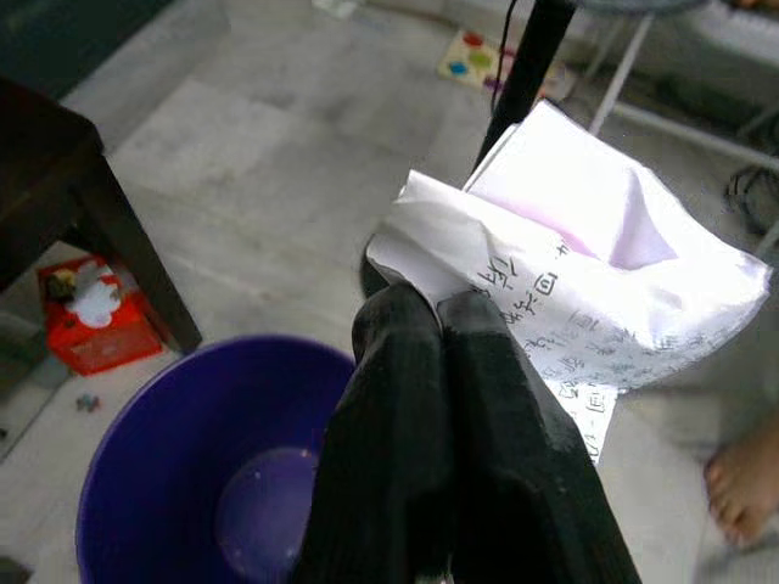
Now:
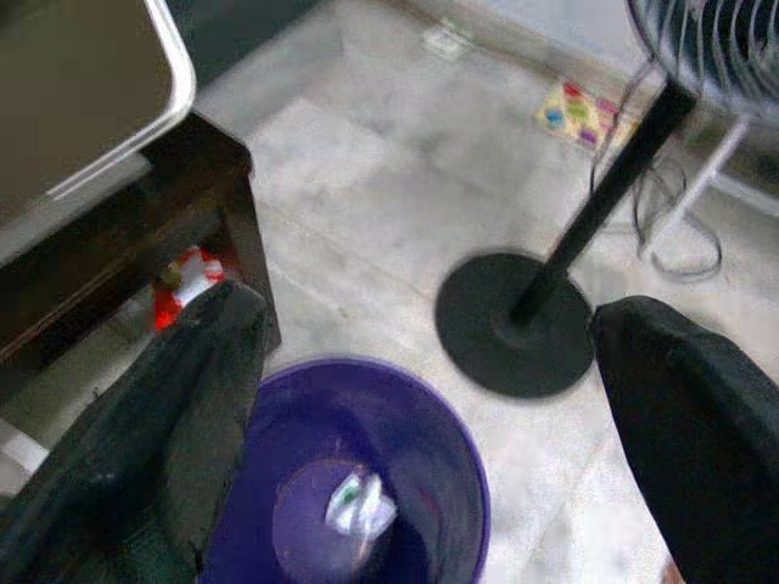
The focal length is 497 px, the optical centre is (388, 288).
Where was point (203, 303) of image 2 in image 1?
on the gripper
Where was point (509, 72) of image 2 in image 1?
[406, 28]
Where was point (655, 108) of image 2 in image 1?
[529, 30]
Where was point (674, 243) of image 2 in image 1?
hidden
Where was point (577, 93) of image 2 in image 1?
[479, 41]
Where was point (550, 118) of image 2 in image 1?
[454, 70]
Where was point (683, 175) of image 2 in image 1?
[589, 111]
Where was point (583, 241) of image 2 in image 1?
hidden
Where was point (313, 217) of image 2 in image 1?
[220, 202]
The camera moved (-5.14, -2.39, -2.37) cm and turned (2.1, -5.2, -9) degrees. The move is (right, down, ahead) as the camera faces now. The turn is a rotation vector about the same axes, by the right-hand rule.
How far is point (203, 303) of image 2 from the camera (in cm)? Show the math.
Same point in image 1: it moves with the camera, so can't triangulate
Depth by eye ≈ 8.6 cm
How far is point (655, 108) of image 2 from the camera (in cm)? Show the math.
Same point in image 1: (529, 30)
Lens distortion: small
Without the rotation = (529, 30) rotated by (-2.1, 5.2, 9) degrees = (614, 73)
Disparity in x = 614 - 655 = -41 px
Pixels from centre = 614 - 388 = 226 px
Depth = (focal length × move right - pixels from centre × move ahead) / disparity = (497 × (-5.14) - 226 × (-2.37)) / (-41) = (-2554.58 - (-535.62)) / (-41) = -2018.96 / (-41) = 49.2 cm
